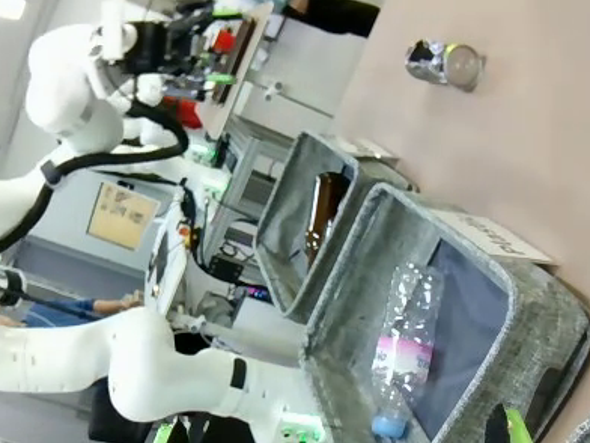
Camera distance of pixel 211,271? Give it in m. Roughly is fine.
around 2.38 m
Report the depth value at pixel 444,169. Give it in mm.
around 604 mm
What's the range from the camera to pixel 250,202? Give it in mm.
around 2289 mm
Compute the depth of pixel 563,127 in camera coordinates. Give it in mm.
around 449 mm
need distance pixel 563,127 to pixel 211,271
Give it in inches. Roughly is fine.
around 81 in
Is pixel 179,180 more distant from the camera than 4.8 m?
no
